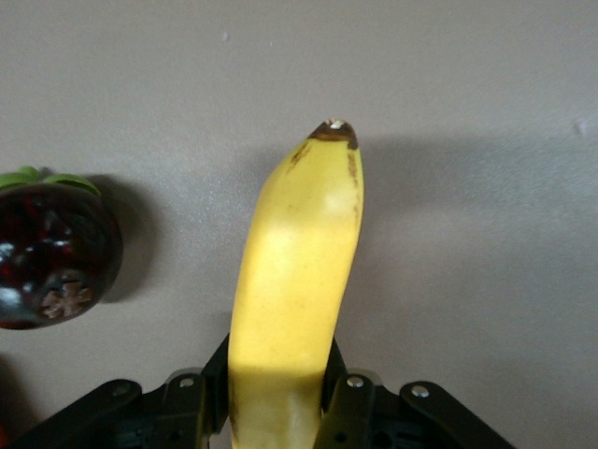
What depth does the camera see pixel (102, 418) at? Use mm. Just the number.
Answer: 97
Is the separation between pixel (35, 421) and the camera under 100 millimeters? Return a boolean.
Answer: false
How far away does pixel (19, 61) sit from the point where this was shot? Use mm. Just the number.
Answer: 171
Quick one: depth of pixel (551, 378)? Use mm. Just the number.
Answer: 171
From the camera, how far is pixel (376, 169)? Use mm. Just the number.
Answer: 165
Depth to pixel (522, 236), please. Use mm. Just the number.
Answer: 164
